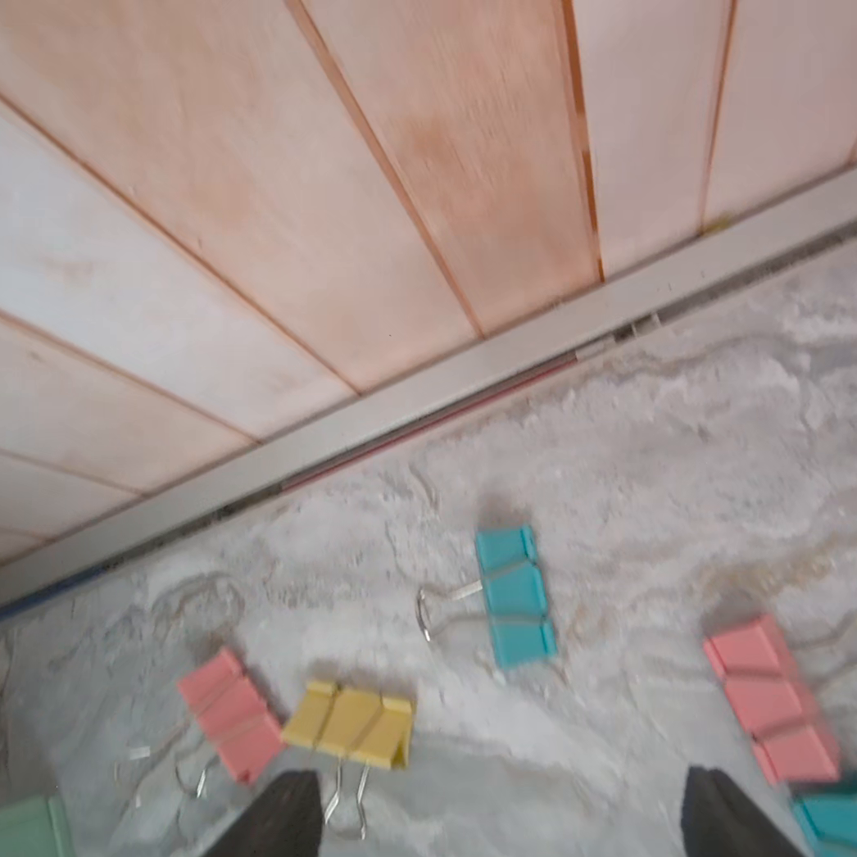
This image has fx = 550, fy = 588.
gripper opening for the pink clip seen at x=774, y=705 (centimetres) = 3
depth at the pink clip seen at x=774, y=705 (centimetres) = 19
